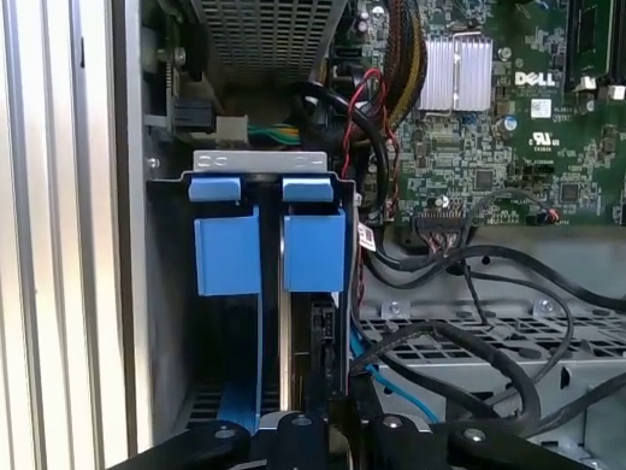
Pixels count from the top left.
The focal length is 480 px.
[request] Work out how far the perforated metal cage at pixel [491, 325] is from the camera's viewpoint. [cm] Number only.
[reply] 30.1
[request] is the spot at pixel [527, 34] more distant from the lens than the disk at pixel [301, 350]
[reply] yes
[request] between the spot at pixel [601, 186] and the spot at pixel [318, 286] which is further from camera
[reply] spot at pixel [601, 186]
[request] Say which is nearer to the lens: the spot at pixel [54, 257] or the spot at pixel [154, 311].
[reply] spot at pixel [154, 311]
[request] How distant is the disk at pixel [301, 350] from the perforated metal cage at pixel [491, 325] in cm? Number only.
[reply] 17.5
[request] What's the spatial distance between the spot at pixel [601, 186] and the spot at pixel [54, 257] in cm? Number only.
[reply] 36.0
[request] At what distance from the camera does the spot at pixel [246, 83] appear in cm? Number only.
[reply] 27.3
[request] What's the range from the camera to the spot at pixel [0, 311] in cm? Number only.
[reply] 29.7
